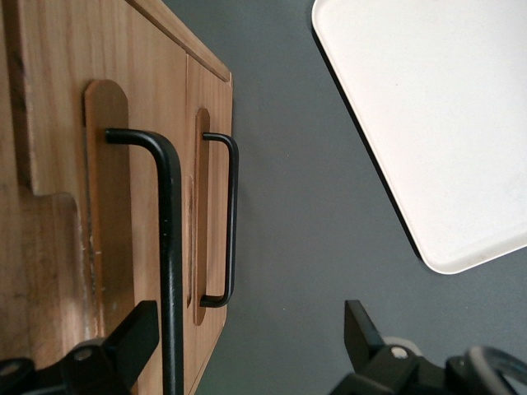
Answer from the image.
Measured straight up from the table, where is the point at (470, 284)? It's 0.0 centimetres up.
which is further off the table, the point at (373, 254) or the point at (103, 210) It's the point at (103, 210).
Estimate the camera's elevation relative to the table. The camera is at 41.6 centimetres.
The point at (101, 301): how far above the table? Its height is 28.9 centimetres.
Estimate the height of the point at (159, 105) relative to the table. Its height is 21.2 centimetres.
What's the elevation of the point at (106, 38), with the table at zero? Its height is 26.9 centimetres.
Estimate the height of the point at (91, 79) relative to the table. It's 28.1 centimetres up.
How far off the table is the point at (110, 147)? It's 27.4 centimetres up.
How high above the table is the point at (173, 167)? It's 27.3 centimetres up.
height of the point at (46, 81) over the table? Its height is 30.7 centimetres.
